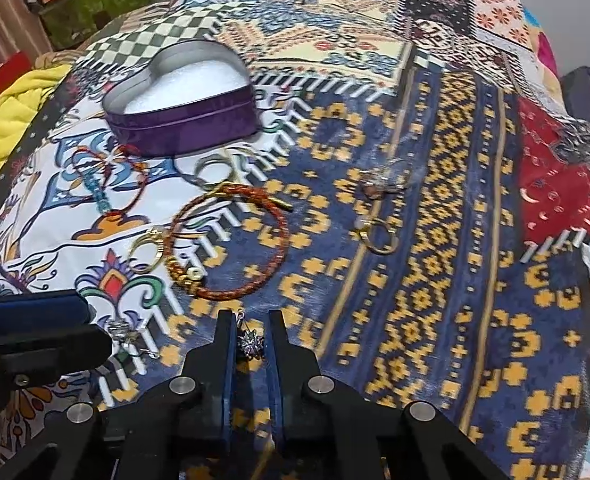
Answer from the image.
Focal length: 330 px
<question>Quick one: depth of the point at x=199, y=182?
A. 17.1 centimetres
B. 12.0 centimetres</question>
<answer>A</answer>
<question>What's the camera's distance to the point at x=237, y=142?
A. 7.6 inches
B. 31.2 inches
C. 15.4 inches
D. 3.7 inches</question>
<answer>A</answer>
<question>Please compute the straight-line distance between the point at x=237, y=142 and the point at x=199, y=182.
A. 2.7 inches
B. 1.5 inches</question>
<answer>B</answer>
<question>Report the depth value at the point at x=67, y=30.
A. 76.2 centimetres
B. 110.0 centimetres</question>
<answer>B</answer>
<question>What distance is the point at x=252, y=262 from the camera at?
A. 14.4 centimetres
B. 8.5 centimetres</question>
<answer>A</answer>
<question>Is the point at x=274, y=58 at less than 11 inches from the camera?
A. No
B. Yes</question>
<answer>B</answer>
